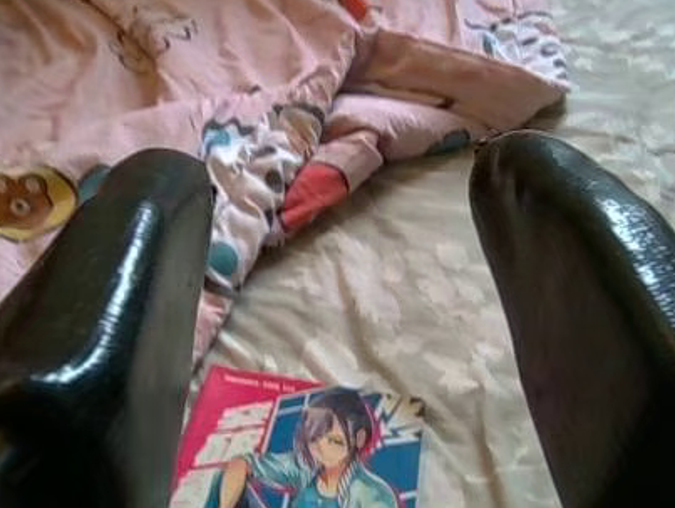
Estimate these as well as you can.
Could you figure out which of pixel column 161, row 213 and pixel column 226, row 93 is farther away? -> pixel column 226, row 93
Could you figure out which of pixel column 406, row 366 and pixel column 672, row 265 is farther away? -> pixel column 406, row 366
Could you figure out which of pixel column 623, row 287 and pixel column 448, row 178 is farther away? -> pixel column 448, row 178
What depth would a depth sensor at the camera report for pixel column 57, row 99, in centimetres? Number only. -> 65.4
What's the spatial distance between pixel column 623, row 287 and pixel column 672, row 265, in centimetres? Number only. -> 0.6
